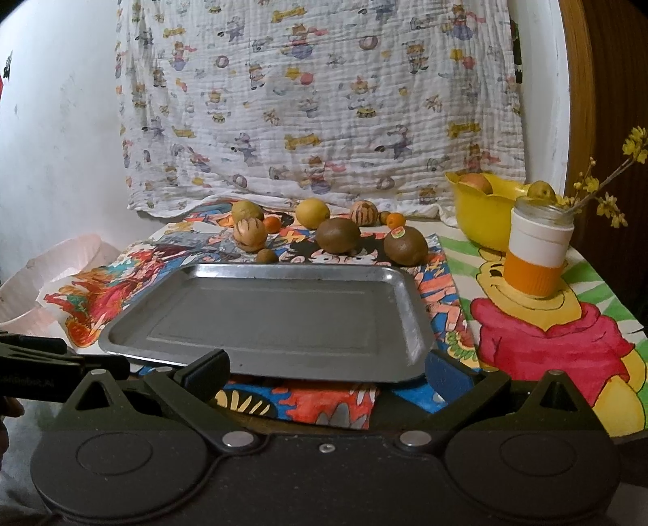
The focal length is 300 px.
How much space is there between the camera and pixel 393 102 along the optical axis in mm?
478

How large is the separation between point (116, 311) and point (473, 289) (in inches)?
17.14

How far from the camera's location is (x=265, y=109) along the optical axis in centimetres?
52.8

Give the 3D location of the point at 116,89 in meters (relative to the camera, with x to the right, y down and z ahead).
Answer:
(-0.623, -0.560, 0.597)

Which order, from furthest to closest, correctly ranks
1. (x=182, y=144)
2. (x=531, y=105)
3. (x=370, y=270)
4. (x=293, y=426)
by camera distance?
(x=182, y=144) → (x=531, y=105) → (x=370, y=270) → (x=293, y=426)

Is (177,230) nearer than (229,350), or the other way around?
(229,350)

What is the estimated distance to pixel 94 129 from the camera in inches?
26.92

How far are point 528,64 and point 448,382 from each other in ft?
2.088

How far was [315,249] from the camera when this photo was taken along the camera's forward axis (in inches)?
17.87

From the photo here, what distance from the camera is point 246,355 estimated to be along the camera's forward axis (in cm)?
23.7

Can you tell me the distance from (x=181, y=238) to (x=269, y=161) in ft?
0.765

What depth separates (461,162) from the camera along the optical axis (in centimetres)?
50.4

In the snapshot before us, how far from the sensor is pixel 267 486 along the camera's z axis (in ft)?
0.139

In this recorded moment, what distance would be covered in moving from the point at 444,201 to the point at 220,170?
19.07 inches

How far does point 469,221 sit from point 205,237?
447mm

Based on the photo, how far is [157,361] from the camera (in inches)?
8.31

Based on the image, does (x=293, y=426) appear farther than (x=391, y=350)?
No

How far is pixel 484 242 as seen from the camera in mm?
416

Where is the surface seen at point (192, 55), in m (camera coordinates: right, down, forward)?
(-0.317, -0.523, 0.512)

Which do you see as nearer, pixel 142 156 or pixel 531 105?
pixel 531 105

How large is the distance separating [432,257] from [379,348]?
19.9cm

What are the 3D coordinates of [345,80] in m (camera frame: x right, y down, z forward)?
(0.033, -0.371, 0.478)

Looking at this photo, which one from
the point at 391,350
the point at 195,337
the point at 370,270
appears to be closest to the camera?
the point at 391,350
